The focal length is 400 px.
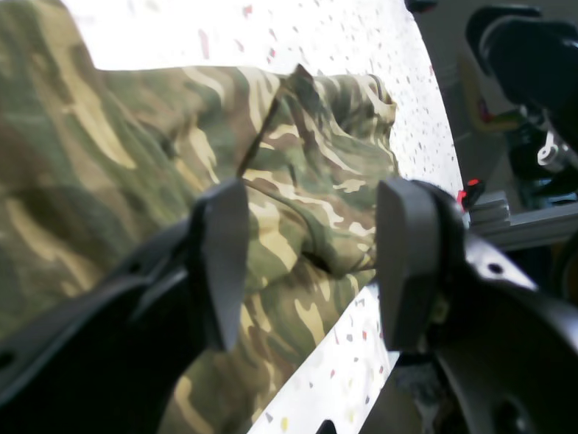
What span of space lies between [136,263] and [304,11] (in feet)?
1.17

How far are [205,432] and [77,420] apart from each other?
4.60 inches

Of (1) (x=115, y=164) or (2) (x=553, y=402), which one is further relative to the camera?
(1) (x=115, y=164)

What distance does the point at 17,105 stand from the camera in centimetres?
15.3

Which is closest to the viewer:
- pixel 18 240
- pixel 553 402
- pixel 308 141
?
pixel 553 402

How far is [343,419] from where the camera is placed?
0.908ft

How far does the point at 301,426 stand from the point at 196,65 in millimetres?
229

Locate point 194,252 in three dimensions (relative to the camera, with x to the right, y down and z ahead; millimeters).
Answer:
(-21, 8, 91)

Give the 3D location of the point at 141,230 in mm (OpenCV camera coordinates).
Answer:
(-60, 6, 170)

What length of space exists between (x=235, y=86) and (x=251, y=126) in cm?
2.5

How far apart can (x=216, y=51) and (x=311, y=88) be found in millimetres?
67

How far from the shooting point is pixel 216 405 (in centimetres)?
17.1

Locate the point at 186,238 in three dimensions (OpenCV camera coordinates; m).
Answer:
(-0.023, 0.005, 0.093)

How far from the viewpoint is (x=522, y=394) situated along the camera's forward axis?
0.06 meters

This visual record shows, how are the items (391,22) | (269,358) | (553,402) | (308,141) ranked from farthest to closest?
(391,22) → (308,141) → (269,358) → (553,402)

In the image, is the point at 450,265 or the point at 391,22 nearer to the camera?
the point at 450,265

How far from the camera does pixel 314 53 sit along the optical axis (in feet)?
1.24

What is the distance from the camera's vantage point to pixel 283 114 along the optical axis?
10.71 inches

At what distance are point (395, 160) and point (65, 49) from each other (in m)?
0.32

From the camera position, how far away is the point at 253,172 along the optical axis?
25.0 cm

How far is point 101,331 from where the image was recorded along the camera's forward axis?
0.226 ft

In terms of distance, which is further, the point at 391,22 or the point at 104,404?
the point at 391,22

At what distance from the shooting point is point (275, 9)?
0.34 metres
